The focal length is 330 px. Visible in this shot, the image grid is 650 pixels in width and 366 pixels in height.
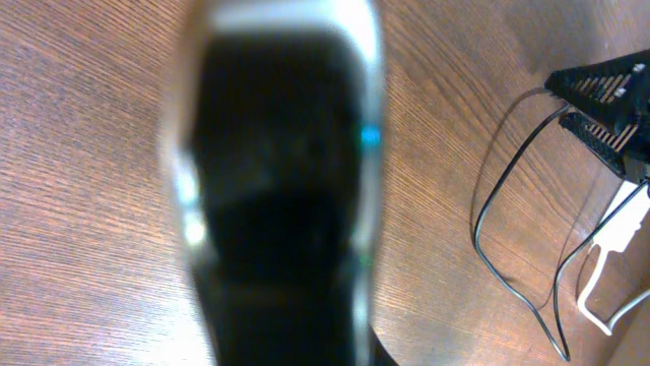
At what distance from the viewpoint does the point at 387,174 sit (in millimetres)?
254

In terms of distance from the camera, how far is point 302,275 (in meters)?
0.227

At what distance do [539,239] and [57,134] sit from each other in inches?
18.46

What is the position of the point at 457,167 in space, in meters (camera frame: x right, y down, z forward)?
(0.117, -0.015, 0.291)

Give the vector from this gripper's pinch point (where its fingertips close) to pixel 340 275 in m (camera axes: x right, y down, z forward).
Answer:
(0.012, 0.036, 0.157)

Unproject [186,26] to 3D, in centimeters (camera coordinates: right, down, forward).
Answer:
(-7.0, -7.9, 16.4)

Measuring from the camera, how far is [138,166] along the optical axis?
172 mm

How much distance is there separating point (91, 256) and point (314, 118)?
144 mm

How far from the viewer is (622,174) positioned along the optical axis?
1.004 feet

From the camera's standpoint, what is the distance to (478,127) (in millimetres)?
289

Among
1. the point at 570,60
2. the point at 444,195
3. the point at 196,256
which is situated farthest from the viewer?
the point at 570,60

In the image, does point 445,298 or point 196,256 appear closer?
point 196,256

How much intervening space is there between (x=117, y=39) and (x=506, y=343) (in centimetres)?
52.8

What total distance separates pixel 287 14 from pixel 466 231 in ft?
0.842

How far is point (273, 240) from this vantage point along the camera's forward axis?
0.211 metres

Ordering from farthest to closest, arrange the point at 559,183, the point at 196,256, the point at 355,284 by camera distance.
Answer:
the point at 559,183, the point at 355,284, the point at 196,256

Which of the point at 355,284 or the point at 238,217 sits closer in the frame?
the point at 238,217

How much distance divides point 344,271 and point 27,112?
209mm

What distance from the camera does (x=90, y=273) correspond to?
0.176m

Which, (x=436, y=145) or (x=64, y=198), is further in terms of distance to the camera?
(x=436, y=145)

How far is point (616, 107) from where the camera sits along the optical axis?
244 millimetres

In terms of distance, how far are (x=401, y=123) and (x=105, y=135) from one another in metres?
0.188

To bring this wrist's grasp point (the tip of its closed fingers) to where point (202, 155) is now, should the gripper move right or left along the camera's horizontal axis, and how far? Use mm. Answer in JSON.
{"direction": "left", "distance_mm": 66}

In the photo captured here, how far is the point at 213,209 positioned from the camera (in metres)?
0.191

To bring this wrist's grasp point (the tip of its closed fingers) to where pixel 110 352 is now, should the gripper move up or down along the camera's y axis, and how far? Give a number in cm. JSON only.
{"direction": "down", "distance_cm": 6.6}

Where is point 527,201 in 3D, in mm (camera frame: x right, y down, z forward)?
(223, 20, 362)

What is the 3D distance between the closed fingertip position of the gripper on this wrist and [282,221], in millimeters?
119
